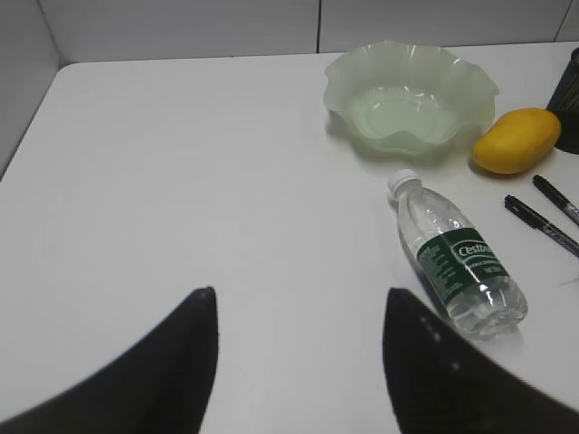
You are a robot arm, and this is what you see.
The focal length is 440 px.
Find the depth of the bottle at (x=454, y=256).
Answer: about 37.2 centimetres
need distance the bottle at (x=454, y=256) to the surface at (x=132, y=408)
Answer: about 34.6 centimetres
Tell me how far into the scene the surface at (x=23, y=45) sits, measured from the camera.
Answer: about 57.1 centimetres
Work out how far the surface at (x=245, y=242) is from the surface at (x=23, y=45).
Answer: about 40.1 centimetres
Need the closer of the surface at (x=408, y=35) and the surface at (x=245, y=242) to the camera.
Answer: the surface at (x=245, y=242)
